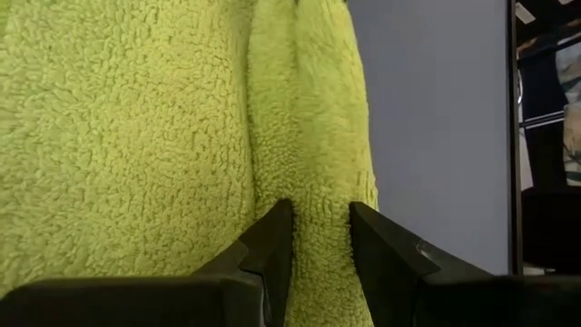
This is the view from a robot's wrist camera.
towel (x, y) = (318, 182)
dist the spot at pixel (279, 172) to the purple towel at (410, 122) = Purple towel not visible
